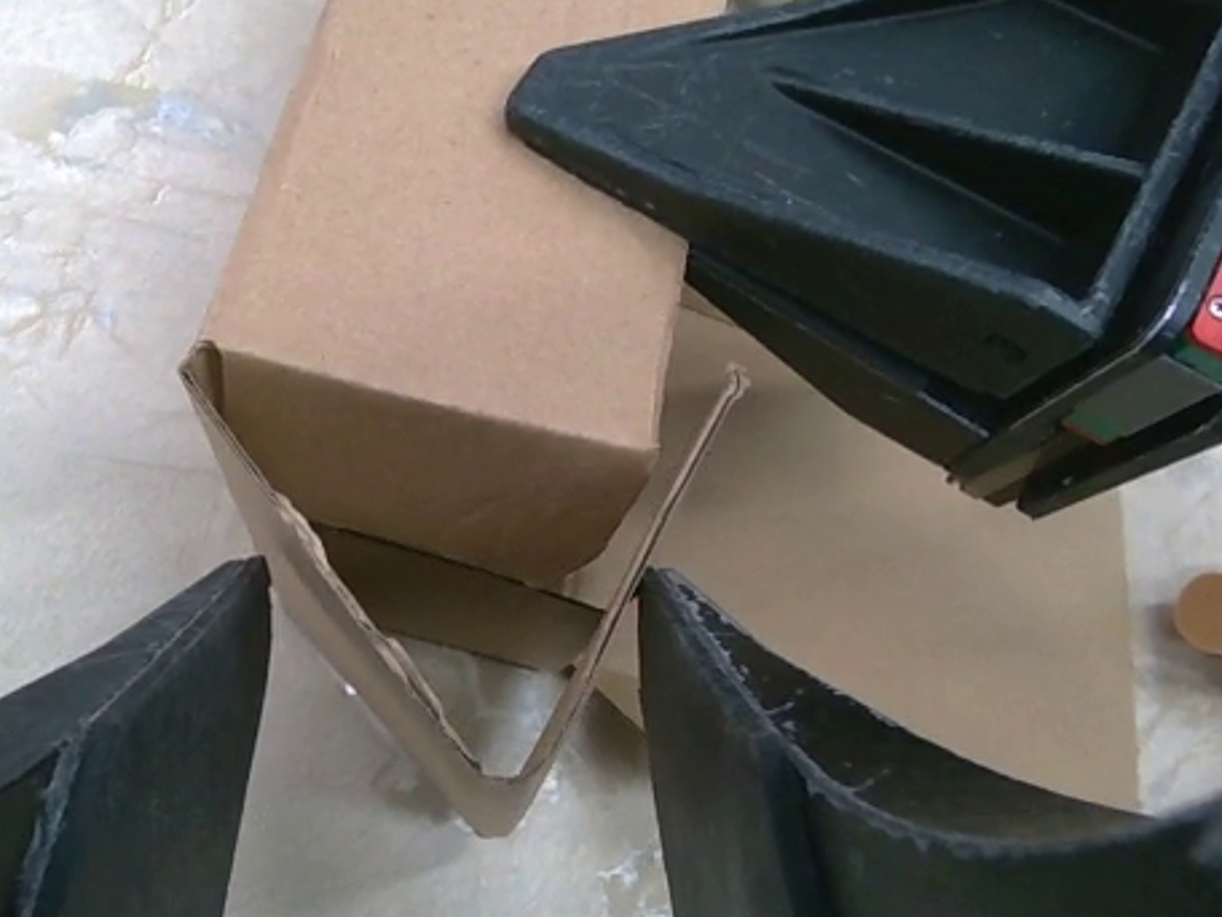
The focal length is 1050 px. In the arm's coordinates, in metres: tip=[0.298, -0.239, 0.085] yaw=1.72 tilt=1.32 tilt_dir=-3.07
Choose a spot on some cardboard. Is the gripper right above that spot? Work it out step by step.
Cardboard: at (435, 336)
Spot straight below the gripper: (377, 680)
Error right in the picture ≈ -0.009 m (measured parallel to the ground, though from here the point appears right of the landing spot)
Error up in the picture ≈ 0.025 m
Picture right, in the arm's axes = (cos(yaw), sin(yaw)) = (cos(1.72), sin(1.72)) = (-0.149, 0.989)
Picture up, in the arm's axes = (-sin(yaw), cos(yaw)) = (-0.989, -0.149)
Move = error right × picture right + error up × picture up = -0.009 × (-0.149, 0.989) + 0.025 × (-0.989, -0.149) = (-0.023, -0.013) m
New position = tip + move = (0.298, -0.239) + (-0.023, -0.013) = (0.275, -0.252) m
Distance to move = √((-0.023)² + (-0.013)²) = 0.026 m
Lined up (within 0.02 m)? 0.026 ≥ 0.02, so no
